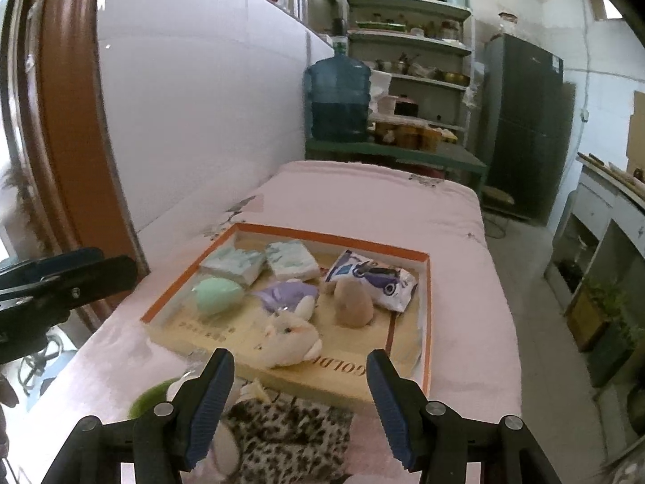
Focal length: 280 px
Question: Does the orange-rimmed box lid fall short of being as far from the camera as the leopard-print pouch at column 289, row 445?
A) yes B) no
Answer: B) no

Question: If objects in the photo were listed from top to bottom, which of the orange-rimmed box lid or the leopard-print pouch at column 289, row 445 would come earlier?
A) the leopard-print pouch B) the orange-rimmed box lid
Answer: B) the orange-rimmed box lid

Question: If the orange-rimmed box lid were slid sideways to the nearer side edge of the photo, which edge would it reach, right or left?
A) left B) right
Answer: B) right

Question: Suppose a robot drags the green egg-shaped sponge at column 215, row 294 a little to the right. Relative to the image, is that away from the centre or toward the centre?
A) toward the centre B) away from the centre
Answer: A) toward the centre

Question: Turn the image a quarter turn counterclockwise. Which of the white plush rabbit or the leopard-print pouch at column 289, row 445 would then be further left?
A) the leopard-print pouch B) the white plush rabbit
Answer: B) the white plush rabbit

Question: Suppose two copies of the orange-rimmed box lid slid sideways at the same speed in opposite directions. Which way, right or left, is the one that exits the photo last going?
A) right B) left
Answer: B) left

